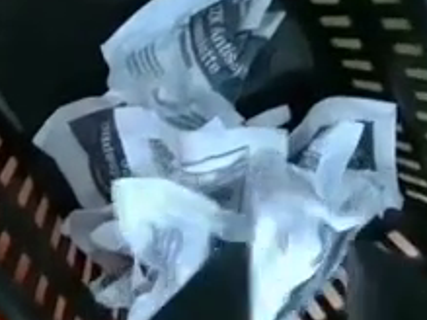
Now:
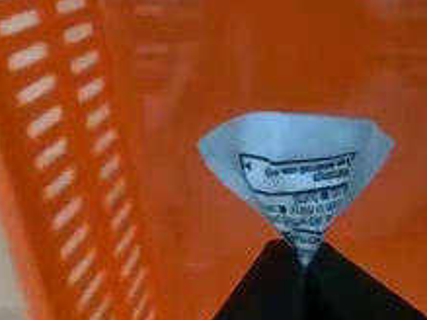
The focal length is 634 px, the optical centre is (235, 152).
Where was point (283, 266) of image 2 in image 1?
on the gripper
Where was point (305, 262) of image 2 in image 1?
on the gripper
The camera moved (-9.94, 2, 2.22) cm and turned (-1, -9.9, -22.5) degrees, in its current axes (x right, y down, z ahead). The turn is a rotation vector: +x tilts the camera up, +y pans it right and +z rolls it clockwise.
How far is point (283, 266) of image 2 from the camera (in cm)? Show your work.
Match in image 1: it moves with the camera, so can't triangulate
Depth ~ 9.3 cm
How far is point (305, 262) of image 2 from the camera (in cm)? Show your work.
Match in image 1: it moves with the camera, so can't triangulate
Depth ~ 9.5 cm
